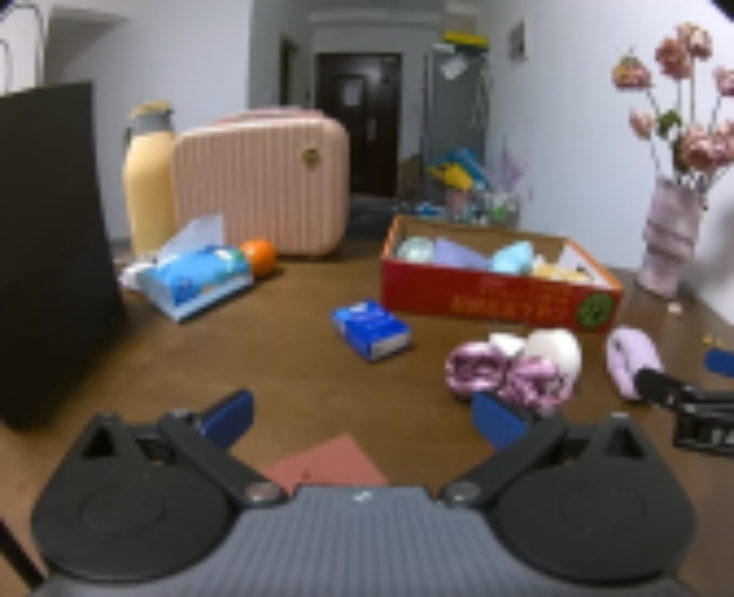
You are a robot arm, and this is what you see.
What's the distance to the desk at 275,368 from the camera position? 1 foot.
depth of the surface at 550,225 5 feet.
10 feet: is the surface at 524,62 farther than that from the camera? Nope.
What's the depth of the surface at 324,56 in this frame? 12 feet.
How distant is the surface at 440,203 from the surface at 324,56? 9 feet.
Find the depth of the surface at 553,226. 5 feet.
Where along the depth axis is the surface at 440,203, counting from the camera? 10 feet.
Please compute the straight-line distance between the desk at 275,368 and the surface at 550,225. 5 feet.
